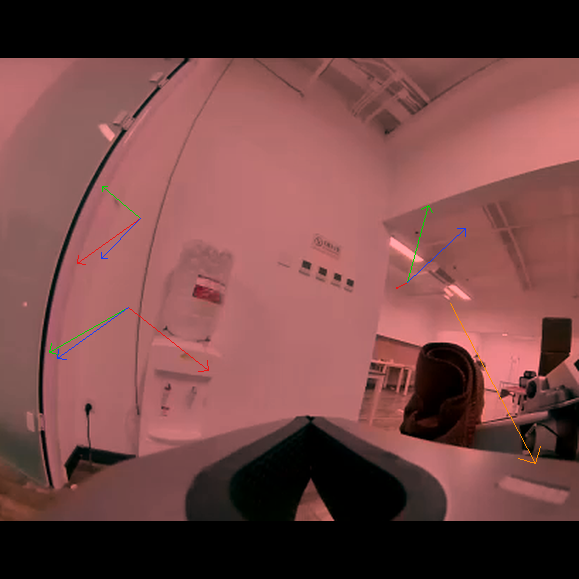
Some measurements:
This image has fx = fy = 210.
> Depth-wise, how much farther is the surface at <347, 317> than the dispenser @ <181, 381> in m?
0.72 metres
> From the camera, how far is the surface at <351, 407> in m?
1.50 metres
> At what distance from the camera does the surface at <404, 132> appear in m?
1.82 metres
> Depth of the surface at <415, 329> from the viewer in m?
4.61 metres
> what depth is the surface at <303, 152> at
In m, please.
1.47 metres
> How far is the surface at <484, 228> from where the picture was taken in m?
2.69 metres
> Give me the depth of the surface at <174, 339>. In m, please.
0.87 metres
